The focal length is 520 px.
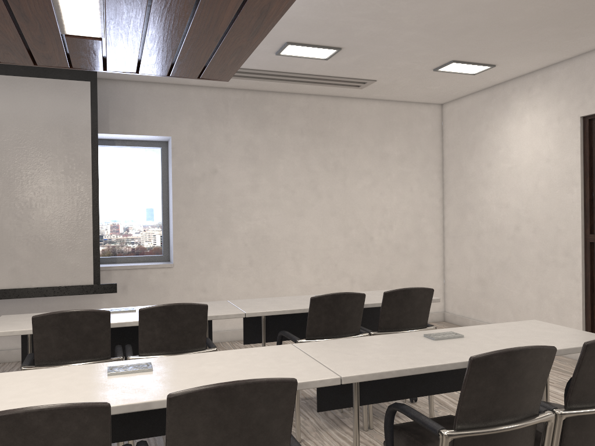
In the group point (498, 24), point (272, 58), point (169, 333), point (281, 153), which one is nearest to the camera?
point (169, 333)

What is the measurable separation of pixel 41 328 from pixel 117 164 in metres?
3.62

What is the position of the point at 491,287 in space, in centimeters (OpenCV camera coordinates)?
(230, 77, 611)

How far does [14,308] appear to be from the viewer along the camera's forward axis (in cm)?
522

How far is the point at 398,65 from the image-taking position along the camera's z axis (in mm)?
5189

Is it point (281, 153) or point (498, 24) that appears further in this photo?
point (281, 153)

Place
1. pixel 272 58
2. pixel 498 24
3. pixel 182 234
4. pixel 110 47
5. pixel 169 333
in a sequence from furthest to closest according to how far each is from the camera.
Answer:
pixel 182 234, pixel 272 58, pixel 498 24, pixel 110 47, pixel 169 333

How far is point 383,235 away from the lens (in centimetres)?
666

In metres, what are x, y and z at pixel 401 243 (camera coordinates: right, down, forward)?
(1.37, 0.26, 6.75)

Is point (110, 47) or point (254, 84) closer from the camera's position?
point (110, 47)

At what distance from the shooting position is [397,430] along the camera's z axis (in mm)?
2205

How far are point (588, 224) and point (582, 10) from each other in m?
2.02

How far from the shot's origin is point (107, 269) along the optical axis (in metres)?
5.51

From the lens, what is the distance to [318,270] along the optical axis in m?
6.35

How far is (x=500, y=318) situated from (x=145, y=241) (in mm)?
4238

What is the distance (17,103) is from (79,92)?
0.54 m

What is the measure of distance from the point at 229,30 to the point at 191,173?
3.06 m

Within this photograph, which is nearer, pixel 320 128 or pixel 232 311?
pixel 232 311

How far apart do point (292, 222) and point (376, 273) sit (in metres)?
1.33

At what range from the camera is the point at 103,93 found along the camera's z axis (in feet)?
18.1

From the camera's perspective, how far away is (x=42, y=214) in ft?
15.5

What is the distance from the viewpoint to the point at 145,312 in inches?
110

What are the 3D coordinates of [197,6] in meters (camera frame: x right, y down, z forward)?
(-0.50, -1.09, 2.59)
